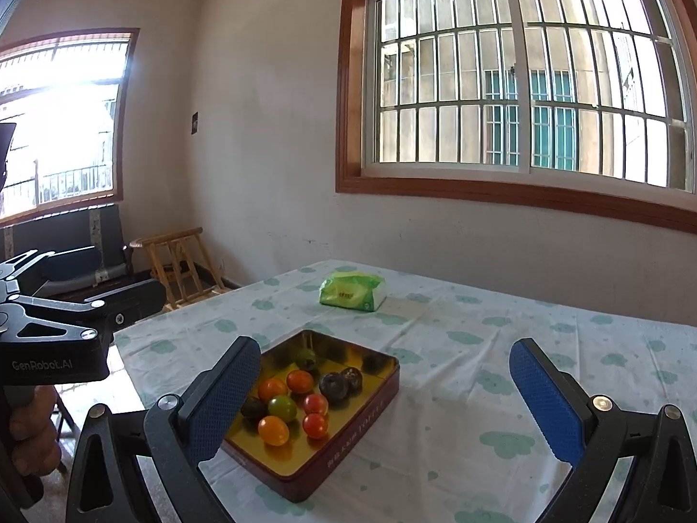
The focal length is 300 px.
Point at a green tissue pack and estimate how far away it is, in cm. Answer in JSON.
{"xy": [353, 291], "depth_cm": 64.1}
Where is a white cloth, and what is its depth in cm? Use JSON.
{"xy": [479, 408], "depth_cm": 34.5}
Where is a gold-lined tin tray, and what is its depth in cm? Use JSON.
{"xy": [378, 389], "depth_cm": 32.8}
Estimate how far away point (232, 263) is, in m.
1.985
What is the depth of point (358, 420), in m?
0.282
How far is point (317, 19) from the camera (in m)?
1.161
